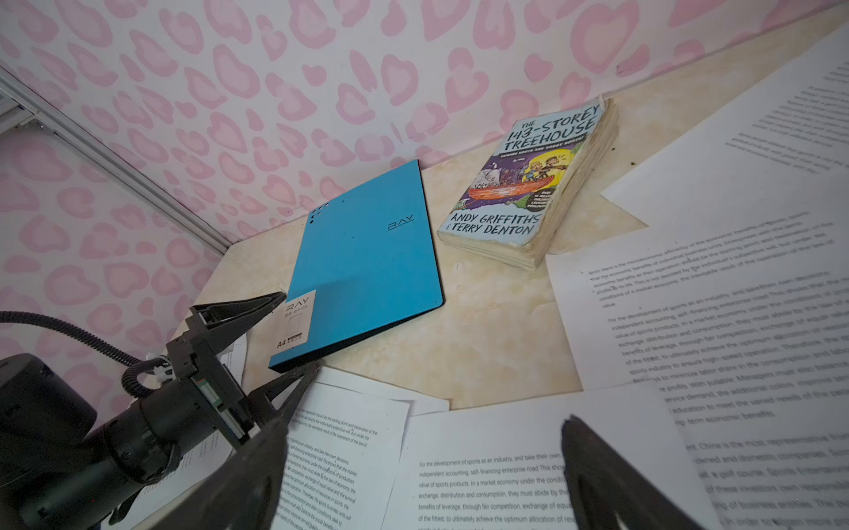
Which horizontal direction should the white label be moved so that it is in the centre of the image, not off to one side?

Right.

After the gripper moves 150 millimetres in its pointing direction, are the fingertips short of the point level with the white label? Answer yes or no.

Yes.

